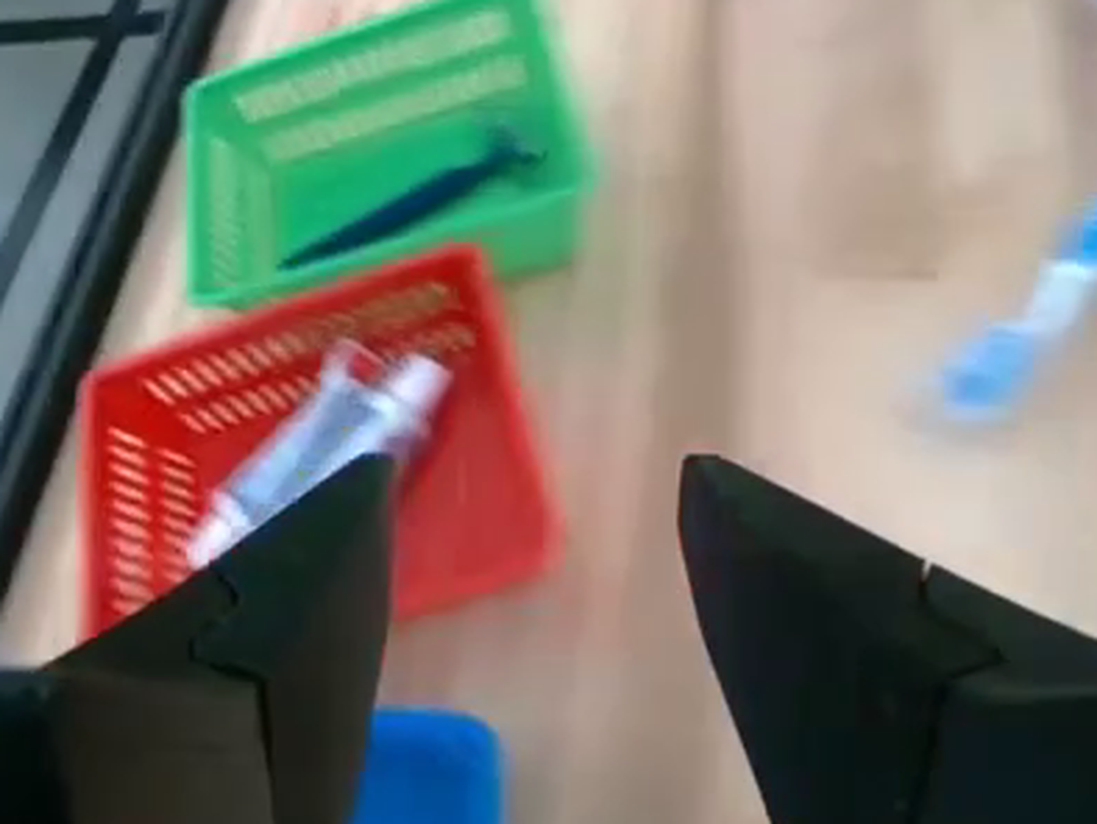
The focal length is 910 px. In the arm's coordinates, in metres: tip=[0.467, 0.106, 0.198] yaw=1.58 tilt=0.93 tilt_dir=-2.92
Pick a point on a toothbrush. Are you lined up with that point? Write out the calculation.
Toothbrush: at (989, 374)
Going straight down, the gripper lands at: (681, 739)
Error right in the picture ≈ 0.109 m
Error up in the picture ≈ 0.098 m
Picture right, in the arm's axes = (cos(yaw), sin(yaw)) = (cos(1.58), sin(1.58)) = (-0.009, 1.000)
Picture up, in the arm's axes = (-sin(yaw), cos(yaw)) = (-1.000, -0.009)
Move = error right × picture right + error up × picture up = 0.109 × (-0.009, 1.000) + 0.098 × (-1.000, -0.009) = (-0.099, 0.108) m
Target = tip + move = (0.467, 0.106) + (-0.099, 0.108) = (0.368, 0.214) m
Length of the move = √((-0.099)² + 0.108²) = 0.147 m
Lined up (within 0.02 m)? 0.147 ≥ 0.02, so no
